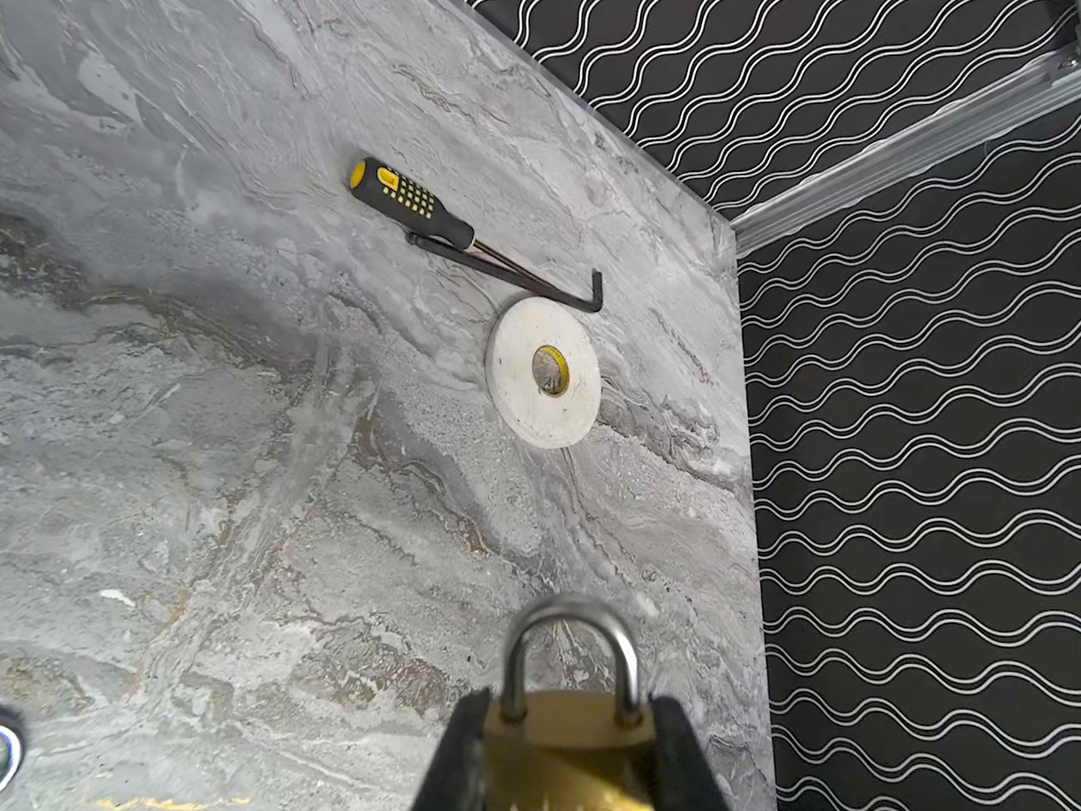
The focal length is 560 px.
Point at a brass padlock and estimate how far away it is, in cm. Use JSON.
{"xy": [569, 743], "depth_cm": 7.5}
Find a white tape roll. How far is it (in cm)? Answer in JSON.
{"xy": [541, 351], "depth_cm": 47.3}
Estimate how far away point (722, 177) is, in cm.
73.8
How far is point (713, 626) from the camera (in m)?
0.568
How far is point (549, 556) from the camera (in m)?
0.442
